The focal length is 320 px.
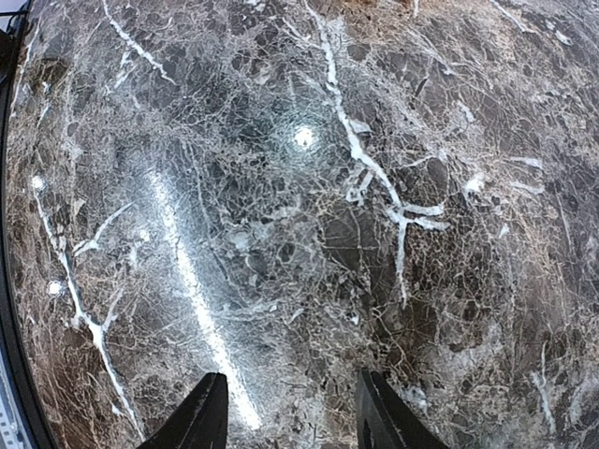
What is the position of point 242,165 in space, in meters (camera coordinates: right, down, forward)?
(-0.029, -0.037, 0.192)

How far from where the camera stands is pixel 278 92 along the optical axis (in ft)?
0.648

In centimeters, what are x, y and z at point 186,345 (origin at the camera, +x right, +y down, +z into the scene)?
(-6.3, 7.3, 17.8)

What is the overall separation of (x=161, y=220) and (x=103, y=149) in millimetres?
95

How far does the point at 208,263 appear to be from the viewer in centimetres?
18.5

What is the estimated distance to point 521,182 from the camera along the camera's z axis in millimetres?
151

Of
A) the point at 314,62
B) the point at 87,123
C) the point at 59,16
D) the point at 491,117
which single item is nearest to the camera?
the point at 491,117

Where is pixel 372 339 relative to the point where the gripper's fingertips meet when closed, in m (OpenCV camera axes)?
(0.042, 0.007, 0.063)

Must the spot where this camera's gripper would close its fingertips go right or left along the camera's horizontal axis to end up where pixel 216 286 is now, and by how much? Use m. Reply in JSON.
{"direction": "left", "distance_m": 0.043}

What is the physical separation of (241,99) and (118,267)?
144 millimetres

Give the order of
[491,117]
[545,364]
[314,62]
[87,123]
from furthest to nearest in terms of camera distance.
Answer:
1. [87,123]
2. [314,62]
3. [491,117]
4. [545,364]

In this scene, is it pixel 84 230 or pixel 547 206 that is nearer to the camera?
pixel 547 206

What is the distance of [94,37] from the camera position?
0.897 ft

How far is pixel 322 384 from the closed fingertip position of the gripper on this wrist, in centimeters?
7.3

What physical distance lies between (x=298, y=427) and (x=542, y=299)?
15.4 cm

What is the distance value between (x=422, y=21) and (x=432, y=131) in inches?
3.65

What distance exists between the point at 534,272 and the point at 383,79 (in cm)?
14.7

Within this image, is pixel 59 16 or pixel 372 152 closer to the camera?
pixel 372 152

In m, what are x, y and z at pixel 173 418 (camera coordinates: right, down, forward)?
(-0.028, 0.047, 0.065)

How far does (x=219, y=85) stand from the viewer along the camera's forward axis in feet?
0.689

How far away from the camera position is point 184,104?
0.214 m

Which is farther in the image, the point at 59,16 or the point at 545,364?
the point at 59,16

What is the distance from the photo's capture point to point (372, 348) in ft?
0.509

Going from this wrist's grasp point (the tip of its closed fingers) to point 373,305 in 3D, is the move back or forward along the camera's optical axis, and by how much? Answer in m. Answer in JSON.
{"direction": "forward", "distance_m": 0.066}

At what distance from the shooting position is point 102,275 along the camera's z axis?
20.3 cm

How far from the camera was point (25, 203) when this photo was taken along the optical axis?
0.803ft

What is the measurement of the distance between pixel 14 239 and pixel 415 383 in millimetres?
363
